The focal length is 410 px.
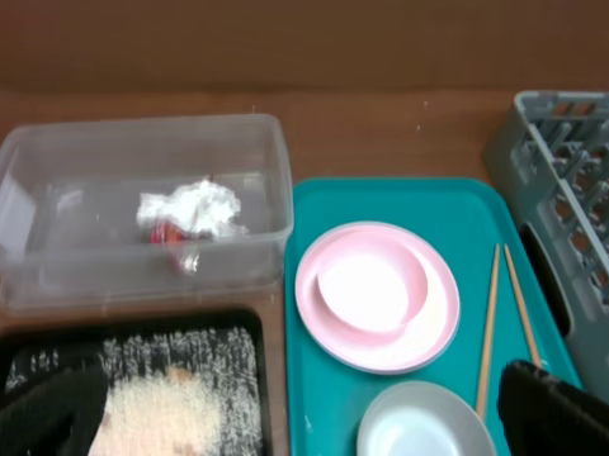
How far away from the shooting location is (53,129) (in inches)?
18.48

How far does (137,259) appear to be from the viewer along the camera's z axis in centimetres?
39.5

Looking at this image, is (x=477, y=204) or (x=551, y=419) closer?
(x=551, y=419)

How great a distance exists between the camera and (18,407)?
0.220ft

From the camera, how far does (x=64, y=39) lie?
598 mm

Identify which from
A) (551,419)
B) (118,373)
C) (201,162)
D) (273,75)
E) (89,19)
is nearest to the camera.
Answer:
(551,419)

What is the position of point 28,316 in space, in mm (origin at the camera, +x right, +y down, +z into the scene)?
(-298, 95, 441)

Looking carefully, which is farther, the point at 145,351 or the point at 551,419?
the point at 145,351

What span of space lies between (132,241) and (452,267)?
15.51 inches

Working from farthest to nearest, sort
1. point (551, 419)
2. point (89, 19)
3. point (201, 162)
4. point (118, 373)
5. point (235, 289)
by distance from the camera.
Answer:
point (89, 19) > point (201, 162) > point (235, 289) > point (118, 373) > point (551, 419)

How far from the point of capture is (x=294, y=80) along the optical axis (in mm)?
686

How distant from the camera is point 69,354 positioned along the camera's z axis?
0.420 metres

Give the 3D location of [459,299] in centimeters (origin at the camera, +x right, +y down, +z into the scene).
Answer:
(17.5, 8.1, 46.2)

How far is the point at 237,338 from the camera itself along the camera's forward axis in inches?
17.44

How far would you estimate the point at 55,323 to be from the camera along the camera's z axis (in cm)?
43.9

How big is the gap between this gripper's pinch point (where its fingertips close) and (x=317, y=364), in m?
0.356

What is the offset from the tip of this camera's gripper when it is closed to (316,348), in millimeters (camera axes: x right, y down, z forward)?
(14, 96, 348)

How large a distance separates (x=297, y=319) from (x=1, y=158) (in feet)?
1.190

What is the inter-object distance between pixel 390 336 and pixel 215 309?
194 mm

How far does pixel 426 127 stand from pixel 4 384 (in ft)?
2.107

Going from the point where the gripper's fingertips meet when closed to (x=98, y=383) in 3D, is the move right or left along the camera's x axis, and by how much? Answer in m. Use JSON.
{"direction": "left", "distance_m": 0.046}

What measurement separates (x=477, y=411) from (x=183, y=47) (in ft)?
2.033

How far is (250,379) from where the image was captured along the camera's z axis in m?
0.419

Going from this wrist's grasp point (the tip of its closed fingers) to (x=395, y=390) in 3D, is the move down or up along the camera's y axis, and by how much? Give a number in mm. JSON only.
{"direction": "down", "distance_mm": 120}

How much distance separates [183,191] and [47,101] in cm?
34.2

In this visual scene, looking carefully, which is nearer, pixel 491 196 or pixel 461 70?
pixel 491 196

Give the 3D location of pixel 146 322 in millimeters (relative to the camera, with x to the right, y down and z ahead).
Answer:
(-171, 103, 446)
